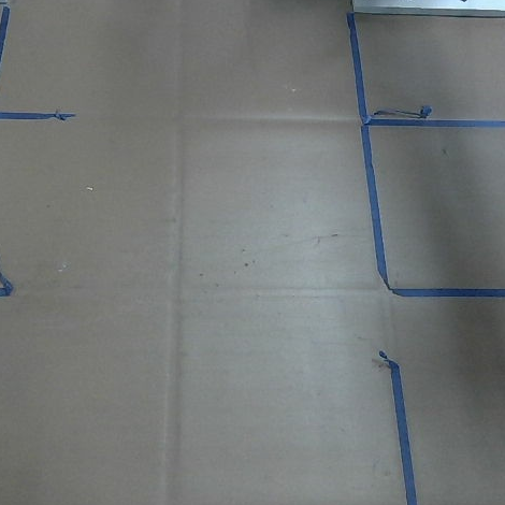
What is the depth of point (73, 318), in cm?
83.3
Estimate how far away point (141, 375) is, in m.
0.804
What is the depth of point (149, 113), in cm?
97.7
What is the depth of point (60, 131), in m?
0.953
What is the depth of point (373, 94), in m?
1.003
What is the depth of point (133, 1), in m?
1.061
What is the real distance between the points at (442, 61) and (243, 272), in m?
0.427
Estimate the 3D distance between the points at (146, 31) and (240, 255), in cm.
35.9
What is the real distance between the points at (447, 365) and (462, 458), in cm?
9.7
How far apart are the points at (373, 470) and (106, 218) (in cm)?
41.0
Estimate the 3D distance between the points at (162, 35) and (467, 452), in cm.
64.7
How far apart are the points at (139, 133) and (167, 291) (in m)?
0.217
